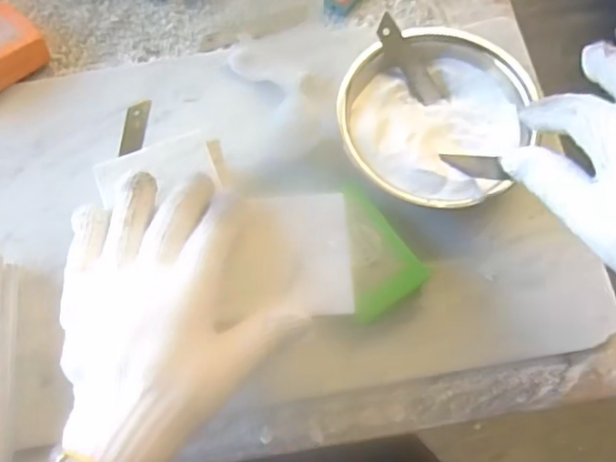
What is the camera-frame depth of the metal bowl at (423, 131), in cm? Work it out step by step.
Edge pixels: (337, 97), (539, 97)
Real size parallel to the image plane ≈ 16.2 cm
Apparent size = 539 - 337 = 202 px
Focal length ≈ 570 px
Depth = focal length × real size / apparent size = 570 × 16.2 / 202 = 45.7 cm
